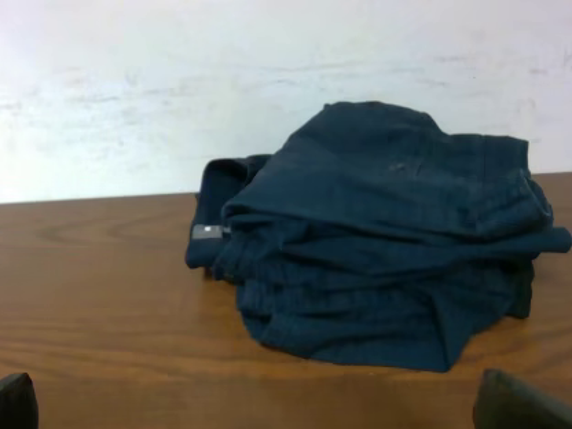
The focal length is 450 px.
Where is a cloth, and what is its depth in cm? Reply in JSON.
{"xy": [376, 238], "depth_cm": 34.8}
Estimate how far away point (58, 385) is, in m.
0.336
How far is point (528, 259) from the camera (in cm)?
33.4
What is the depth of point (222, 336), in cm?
36.6
